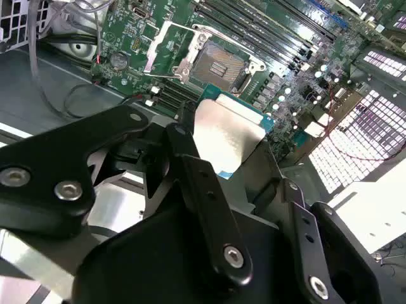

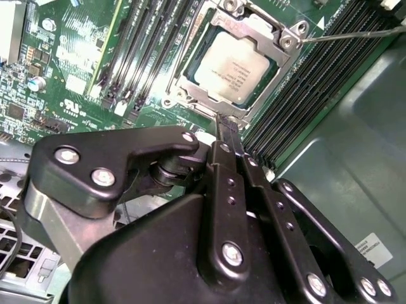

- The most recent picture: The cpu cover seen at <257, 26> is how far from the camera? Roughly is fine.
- 16 cm
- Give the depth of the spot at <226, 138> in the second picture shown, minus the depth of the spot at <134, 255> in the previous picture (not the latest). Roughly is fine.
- 8 cm
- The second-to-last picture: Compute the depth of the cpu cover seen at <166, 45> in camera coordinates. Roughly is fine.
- 30 cm
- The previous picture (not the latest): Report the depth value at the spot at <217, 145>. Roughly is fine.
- 16 cm
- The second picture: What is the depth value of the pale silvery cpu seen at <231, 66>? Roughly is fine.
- 18 cm
